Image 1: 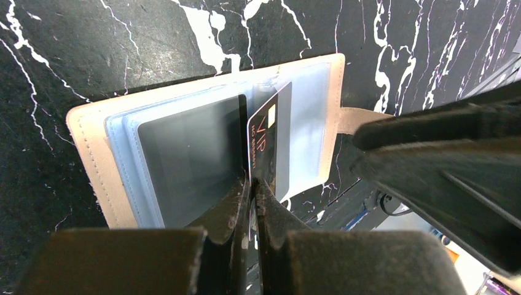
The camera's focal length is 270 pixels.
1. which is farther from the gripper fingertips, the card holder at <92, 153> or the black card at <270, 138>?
the card holder
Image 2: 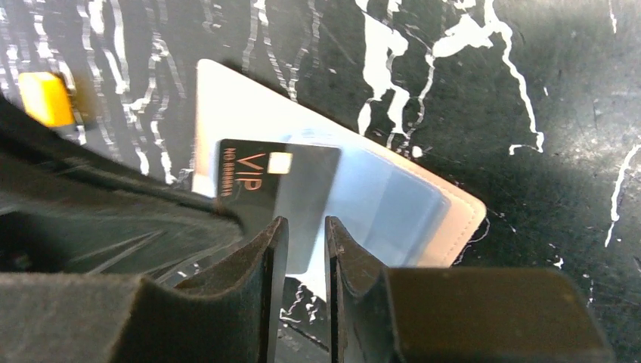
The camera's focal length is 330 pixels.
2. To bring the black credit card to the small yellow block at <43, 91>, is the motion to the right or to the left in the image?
left
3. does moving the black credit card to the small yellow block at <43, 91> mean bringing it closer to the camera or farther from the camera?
farther
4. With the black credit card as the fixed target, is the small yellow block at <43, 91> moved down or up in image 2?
down
